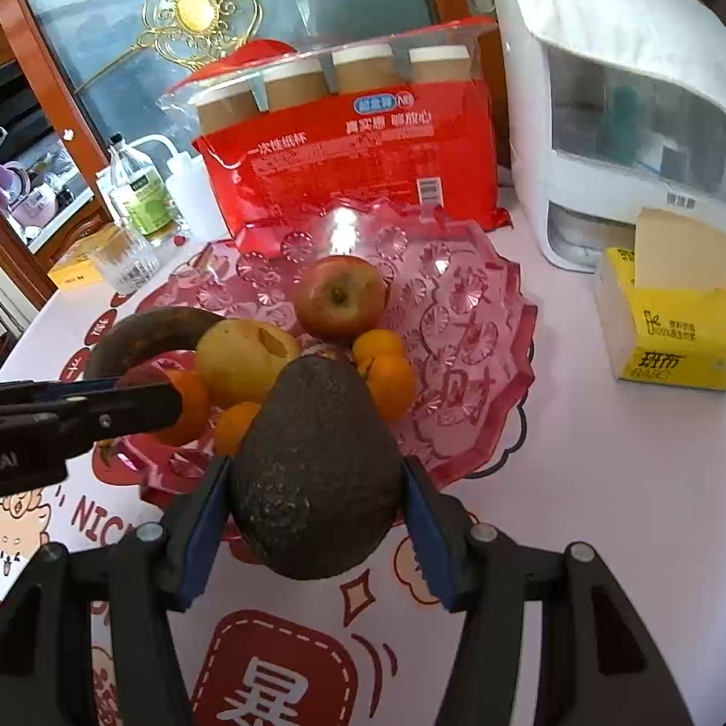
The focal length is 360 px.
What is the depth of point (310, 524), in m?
0.09
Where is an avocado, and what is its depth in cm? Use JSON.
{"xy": [315, 477], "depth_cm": 9.5}
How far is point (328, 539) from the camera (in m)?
0.09
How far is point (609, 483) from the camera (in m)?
0.15
